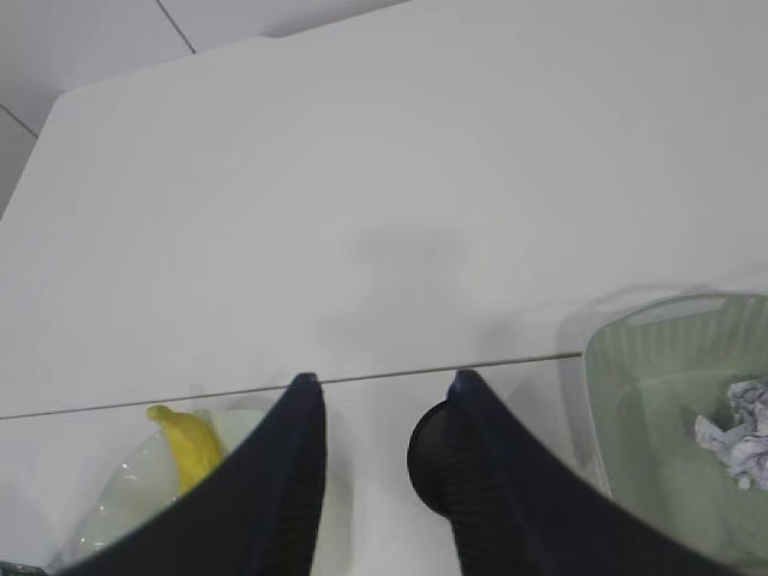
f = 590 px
Up or down, going by the wrist camera, to point the end effector at the holder @ (430, 456)?
Answer: Down.
teleop check: sideways distance from claw to the holder @ (430, 456)?
Answer: Right by 0.041 m.
Tell me how much farther the gripper must advance to line up with the holder @ (430, 456).
Answer: About 0.243 m.
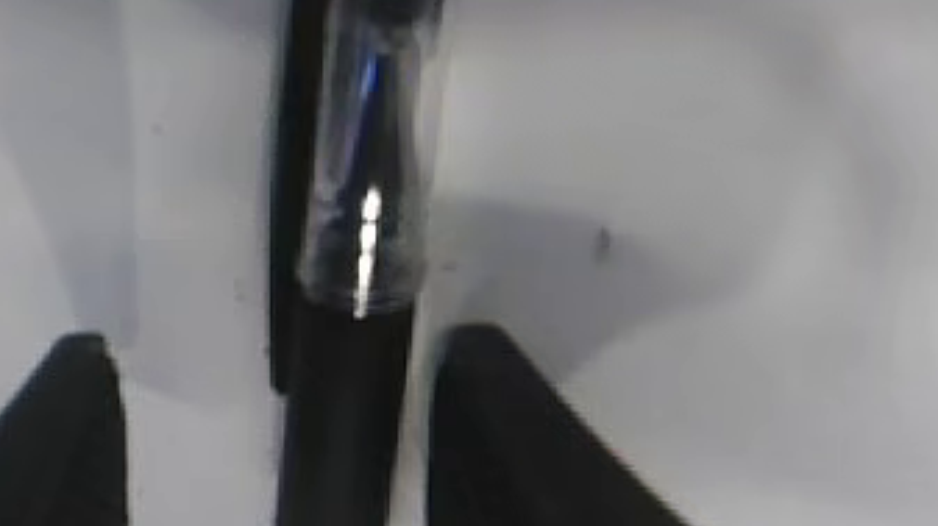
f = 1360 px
Up or down, going by the wrist camera, to point the end effector at the pen @ (363, 193)?
Answer: Up.
teleop check: sideways distance from claw to the pen @ (363, 193)?
Answer: Right by 0.007 m.
